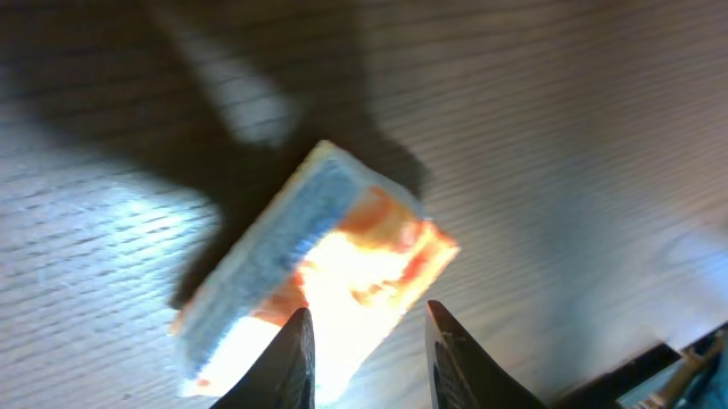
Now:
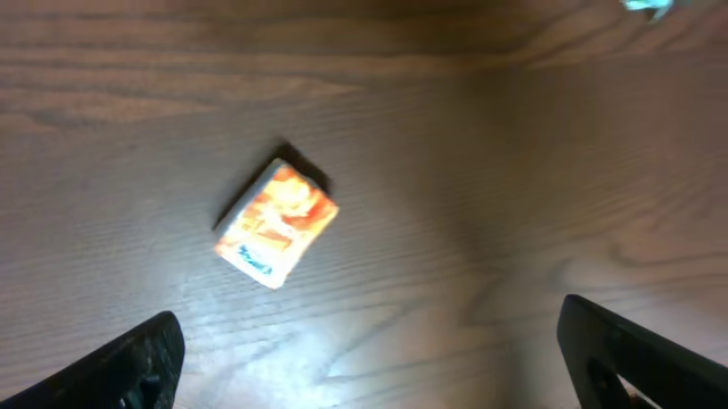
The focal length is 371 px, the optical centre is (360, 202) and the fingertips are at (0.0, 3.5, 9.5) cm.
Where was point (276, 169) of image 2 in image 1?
[339, 192]
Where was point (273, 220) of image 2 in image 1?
[333, 307]
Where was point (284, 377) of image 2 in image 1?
out of view
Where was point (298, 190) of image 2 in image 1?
[393, 235]
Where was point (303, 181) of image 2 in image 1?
[405, 213]
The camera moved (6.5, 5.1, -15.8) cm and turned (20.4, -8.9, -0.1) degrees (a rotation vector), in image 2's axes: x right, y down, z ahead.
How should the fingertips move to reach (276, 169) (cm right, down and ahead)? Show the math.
In image 1: (339, 192)
Lens distortion: small
Corrected for the turn = (339, 192) rotated by (-20.4, 8.9, 0.1) degrees = (398, 329)
Parallax in y = 329 - 169 = 160 px
Pixels from centre = 329 - 202 = 127 px
Depth = (focal length * move down - pixels from centre * move ahead) / parallax = (371 * 5.1 - 127 * (-15.8)) / 160 = (1892.1 - (-2006.6)) / 160 = 3898.7 / 160 = 24.4 cm
Right of the camera = (x - centre x) * depth / focal length = (276 - 360) * 24.4 / 371 = -5.5 cm
Down from the camera = (y - centre y) * depth / focal length = (169 - 202) * 24.4 / 371 = -2.2 cm
Offset = (right, down, depth) - fingertips = (-5.5, -2.2, 24.4) - (0.0, 3.5, 9.5) = (-5.5, -5.7, 14.9) cm
Would the fingertips close on that exact spot? no
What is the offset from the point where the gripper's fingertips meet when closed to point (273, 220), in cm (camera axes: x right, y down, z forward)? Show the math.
In image 1: (333, 307)
Lens distortion: small
Corrected for the turn = (333, 307) rotated by (-20.4, 8.9, 0.1) degrees = (391, 474)
Parallax in y = 474 - 220 = 254 px
Pixels from centre = 474 - 202 = 272 px
Depth = (focal length * move down - pixels from centre * move ahead) / parallax = (371 * 5.1 - 272 * (-15.8)) / 254 = (1892.1 - (-4297.6)) / 254 = 6189.7 / 254 = 24.4 cm
Right of the camera = (x - centre x) * depth / focal length = (273 - 360) * 24.4 / 371 = -5.7 cm
Down from the camera = (y - centre y) * depth / focal length = (220 - 202) * 24.4 / 371 = 1.2 cm
Offset = (right, down, depth) - fingertips = (-5.7, 1.2, 24.4) - (0.0, 3.5, 9.5) = (-5.7, -2.3, 14.9) cm
Would the fingertips close on that exact spot? no
